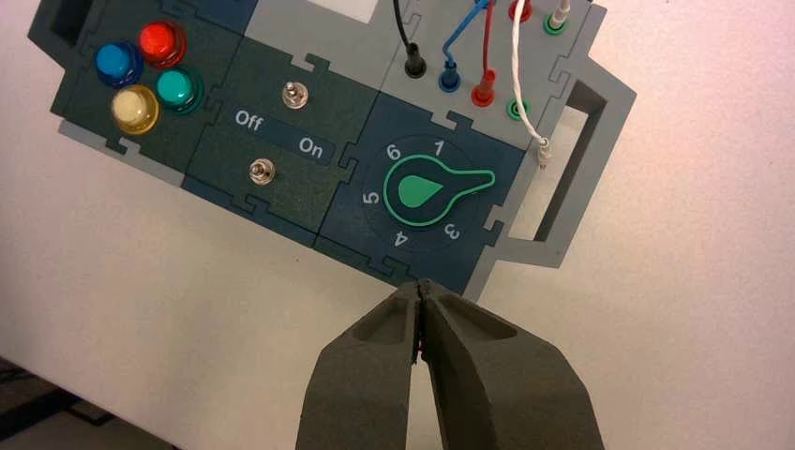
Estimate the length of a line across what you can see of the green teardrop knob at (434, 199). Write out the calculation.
True size: about 3.7 cm
Opposite edges: (428, 225), (443, 163)
Apparent size = sqrt((443 - 428)^2 + (225 - 163)^2) = 64 px
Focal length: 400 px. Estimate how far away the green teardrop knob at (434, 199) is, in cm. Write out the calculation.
Distance from the camera = focal length * true size / apparent size = 400 * 3.7 / 64 = 23.1 cm
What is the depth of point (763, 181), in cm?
30.8
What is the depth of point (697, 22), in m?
0.31
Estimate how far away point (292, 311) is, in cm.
34.5
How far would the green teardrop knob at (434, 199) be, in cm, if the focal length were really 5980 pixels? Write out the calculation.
Distance from the camera = focal length * true size / apparent size = 5980 * 3.7 / 64 = 345.7 cm
